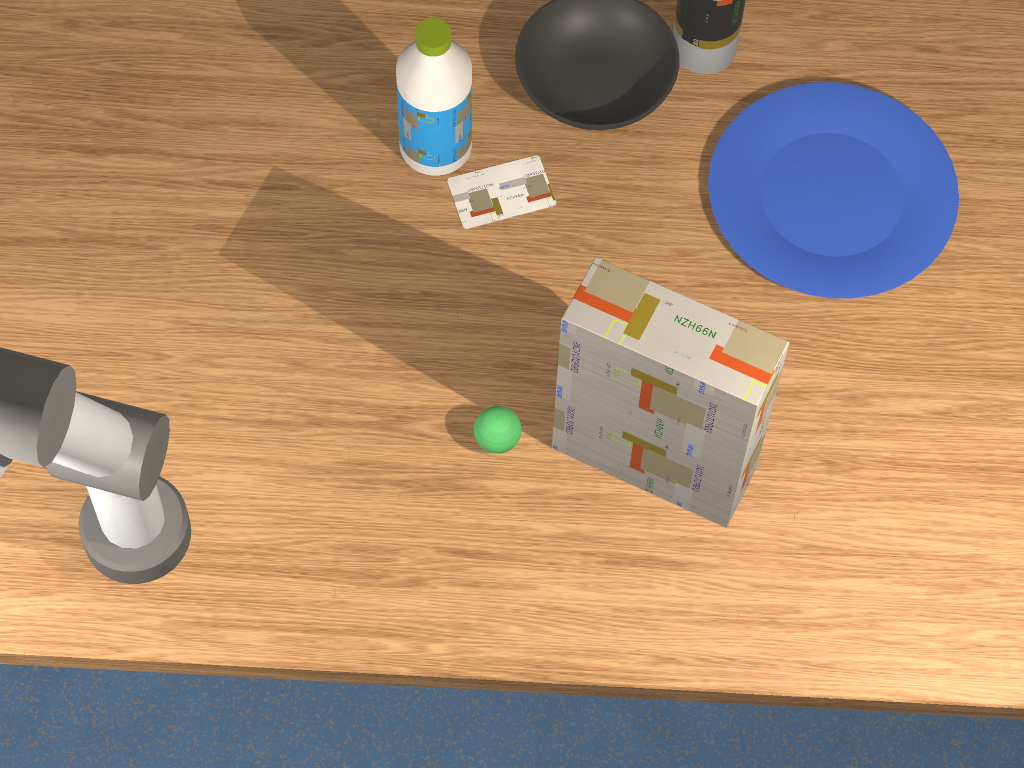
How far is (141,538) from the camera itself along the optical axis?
6.325ft

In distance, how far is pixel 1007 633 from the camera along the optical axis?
1.96m

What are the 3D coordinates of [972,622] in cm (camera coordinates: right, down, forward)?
(37.5, 19.4, 196.1)

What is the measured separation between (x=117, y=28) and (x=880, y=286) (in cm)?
73.1

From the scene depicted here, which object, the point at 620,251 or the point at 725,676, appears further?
the point at 620,251

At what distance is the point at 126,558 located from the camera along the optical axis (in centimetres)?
193.6

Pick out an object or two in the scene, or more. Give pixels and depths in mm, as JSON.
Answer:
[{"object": "card", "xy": [501, 192], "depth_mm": 2131}, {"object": "box", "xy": [664, 391], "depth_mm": 1834}]

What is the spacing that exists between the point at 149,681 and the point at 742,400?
4.219 ft

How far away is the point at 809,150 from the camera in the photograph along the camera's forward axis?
7.059 ft

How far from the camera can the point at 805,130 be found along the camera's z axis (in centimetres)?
215.9

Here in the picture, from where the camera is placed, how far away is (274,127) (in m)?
2.16

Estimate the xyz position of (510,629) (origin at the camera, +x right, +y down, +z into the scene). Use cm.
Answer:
(-0.1, 19.9, 195.2)

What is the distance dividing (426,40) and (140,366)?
14.53 inches

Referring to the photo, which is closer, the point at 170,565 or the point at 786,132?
the point at 170,565

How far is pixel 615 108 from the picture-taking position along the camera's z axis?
2168mm

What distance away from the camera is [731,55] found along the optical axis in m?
2.18

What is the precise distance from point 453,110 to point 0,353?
0.63m

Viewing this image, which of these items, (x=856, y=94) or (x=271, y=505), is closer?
(x=271, y=505)
